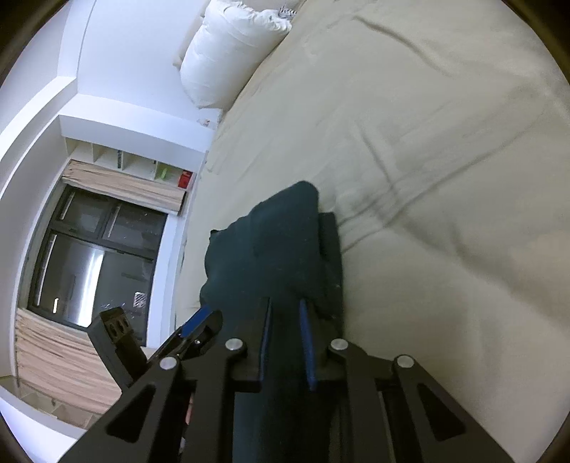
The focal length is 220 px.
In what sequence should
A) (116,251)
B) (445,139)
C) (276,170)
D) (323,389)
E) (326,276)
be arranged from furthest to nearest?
1. (116,251)
2. (276,170)
3. (326,276)
4. (445,139)
5. (323,389)

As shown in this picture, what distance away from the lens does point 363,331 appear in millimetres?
110

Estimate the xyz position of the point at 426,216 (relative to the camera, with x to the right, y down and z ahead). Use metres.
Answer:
(0.072, -0.015, 0.093)

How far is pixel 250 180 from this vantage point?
350 mm

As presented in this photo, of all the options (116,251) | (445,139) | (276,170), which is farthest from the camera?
(116,251)

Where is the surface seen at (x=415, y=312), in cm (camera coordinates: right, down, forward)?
(6.2, 3.2, 8.7)

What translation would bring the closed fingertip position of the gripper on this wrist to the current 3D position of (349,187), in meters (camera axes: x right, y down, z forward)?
(0.045, -0.079, 0.019)

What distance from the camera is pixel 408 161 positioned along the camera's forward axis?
10.8 centimetres

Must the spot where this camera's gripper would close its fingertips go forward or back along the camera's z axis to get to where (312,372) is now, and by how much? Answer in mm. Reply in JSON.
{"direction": "back", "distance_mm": 60}

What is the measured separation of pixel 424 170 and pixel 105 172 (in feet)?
8.943

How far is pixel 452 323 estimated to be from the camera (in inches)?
2.73

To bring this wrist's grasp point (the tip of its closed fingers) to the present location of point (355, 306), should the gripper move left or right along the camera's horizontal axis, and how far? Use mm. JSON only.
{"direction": "right", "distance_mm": 40}

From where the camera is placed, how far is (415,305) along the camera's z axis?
88 millimetres

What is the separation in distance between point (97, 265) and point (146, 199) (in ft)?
3.026

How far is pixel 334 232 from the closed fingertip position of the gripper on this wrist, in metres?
0.059

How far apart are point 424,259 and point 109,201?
2.798 meters

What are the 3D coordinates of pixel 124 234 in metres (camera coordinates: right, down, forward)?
(-1.778, -0.125, 1.934)

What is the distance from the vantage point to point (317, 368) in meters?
0.071

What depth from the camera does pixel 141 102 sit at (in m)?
1.429

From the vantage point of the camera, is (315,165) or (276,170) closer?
(315,165)

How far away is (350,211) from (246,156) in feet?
1.111

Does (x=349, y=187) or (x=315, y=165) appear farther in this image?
(x=315, y=165)

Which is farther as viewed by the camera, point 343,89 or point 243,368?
point 343,89

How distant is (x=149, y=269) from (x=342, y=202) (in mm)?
2426

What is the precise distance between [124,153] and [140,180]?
38.0 cm

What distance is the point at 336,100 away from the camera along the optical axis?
0.620 feet

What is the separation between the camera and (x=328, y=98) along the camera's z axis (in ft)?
0.666
